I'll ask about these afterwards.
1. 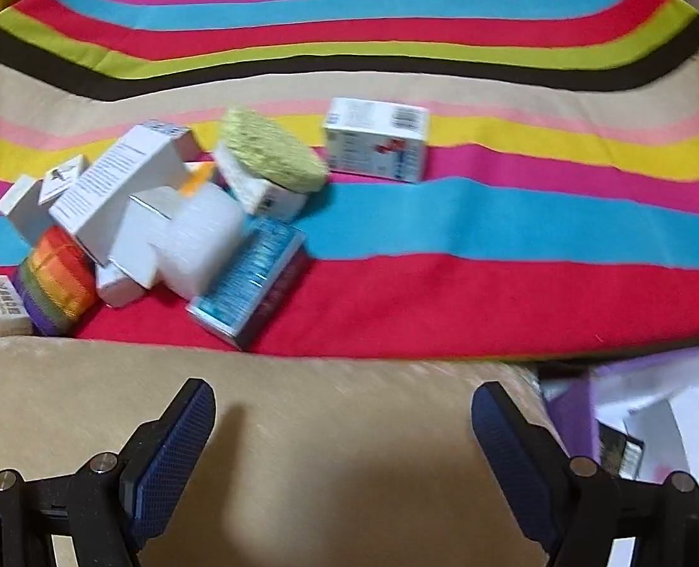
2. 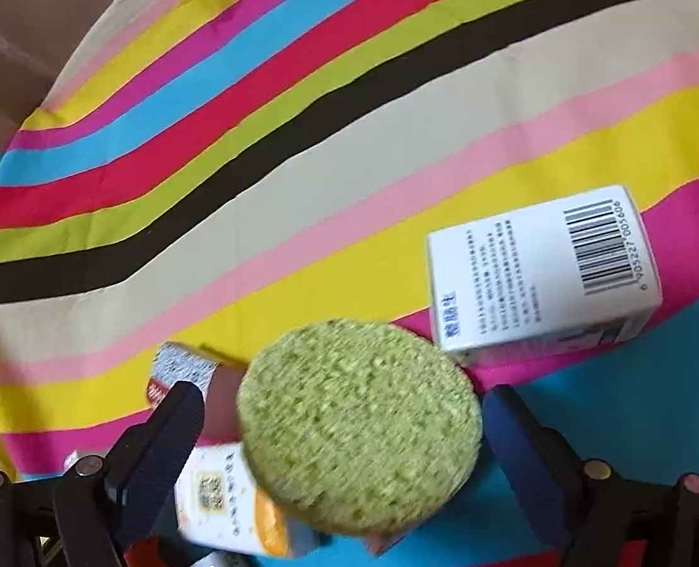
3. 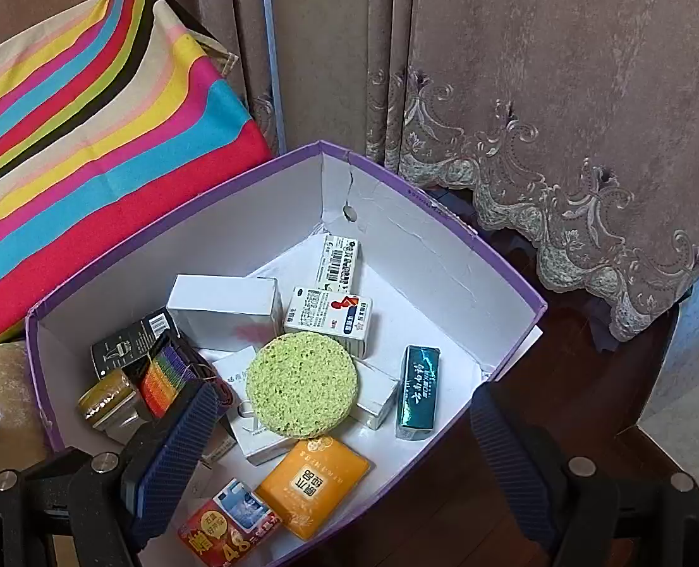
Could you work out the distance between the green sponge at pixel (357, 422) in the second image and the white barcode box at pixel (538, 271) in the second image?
2.6 inches
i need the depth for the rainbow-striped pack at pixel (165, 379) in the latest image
10.2 inches
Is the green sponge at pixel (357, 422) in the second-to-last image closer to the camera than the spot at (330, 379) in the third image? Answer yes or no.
Yes
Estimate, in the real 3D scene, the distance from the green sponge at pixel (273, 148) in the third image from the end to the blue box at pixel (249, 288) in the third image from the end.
3.3 inches
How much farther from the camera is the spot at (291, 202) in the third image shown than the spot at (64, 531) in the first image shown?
12.3 inches
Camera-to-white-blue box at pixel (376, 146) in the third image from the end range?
9.6 inches
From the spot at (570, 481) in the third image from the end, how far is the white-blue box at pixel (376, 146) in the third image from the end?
8.8 inches
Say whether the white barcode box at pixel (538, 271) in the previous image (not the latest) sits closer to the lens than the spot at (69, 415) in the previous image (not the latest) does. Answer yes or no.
Yes
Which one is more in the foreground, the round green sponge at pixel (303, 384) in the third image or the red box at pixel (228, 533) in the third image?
The red box
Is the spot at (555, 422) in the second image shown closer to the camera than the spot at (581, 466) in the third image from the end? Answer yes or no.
No
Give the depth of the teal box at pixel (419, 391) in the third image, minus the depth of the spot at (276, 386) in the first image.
5.3 inches
